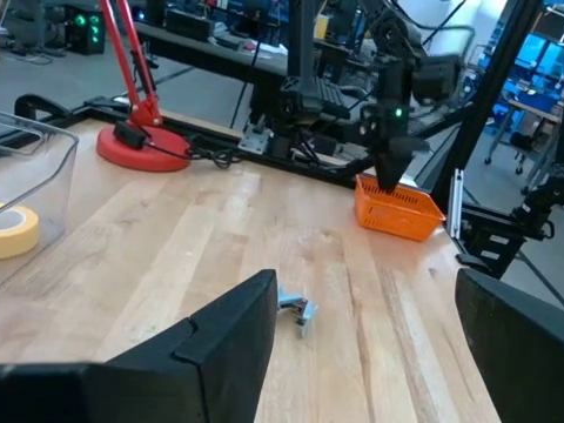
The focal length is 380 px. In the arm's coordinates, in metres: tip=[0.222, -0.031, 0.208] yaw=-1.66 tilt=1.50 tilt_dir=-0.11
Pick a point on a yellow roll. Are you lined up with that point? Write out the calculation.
Yellow roll: at (6, 235)
Spot straight below the gripper: below the picture
Offset right in the picture ≈ -0.271 m
Offset up in the picture ≈ 0.219 m
Picture right, in the arm's axes = (cos(yaw), sin(yaw)) = (cos(-1.66), sin(-1.66)) = (-0.089, -0.996)
Picture up, in the arm's axes = (-sin(yaw), cos(yaw)) = (0.996, -0.089)
Move = offset right × picture right + offset up × picture up = -0.271 × (-0.089, -0.996) + 0.219 × (0.996, -0.089) = (0.242, 0.250) m
New position = tip + move = (0.222, -0.031) + (0.242, 0.250) = (0.464, 0.219) m
Distance to move = √(0.242² + 0.250²) = 0.348 m
Lined up (within 0.02 m)? 0.348 ≥ 0.02, so no
